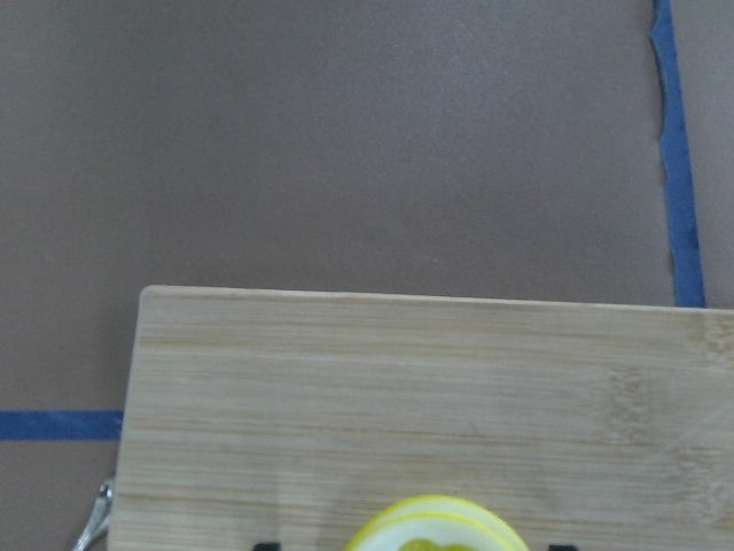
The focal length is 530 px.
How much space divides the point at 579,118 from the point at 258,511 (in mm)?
174

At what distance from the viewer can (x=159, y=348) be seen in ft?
0.558

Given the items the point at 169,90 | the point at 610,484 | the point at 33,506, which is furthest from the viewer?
the point at 169,90

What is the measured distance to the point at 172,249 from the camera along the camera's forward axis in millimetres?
193

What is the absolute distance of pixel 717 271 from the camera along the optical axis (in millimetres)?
183

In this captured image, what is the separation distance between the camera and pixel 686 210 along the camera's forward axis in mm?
188

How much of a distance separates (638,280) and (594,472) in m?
0.068

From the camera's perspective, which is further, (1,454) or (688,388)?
(1,454)

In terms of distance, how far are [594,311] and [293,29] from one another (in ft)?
0.503

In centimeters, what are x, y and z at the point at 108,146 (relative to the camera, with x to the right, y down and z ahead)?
(-9.9, -4.9, 20.2)

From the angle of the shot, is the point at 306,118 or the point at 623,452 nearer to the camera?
the point at 623,452

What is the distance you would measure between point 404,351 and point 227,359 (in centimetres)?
5.6

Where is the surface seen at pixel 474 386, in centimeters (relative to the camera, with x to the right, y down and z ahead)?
(3.3, 3.5, 16.4)

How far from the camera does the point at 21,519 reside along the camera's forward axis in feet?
0.582

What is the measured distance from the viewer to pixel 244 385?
0.167 metres

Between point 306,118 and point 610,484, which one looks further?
point 306,118

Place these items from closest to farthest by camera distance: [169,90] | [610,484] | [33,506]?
[610,484], [33,506], [169,90]

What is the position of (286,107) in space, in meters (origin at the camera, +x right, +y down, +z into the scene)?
(-0.031, -0.063, 0.202)

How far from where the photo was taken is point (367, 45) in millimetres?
206

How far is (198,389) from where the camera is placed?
0.548 ft

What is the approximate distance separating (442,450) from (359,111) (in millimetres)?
124

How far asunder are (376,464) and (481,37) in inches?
6.31

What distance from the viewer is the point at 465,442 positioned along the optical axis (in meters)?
0.161
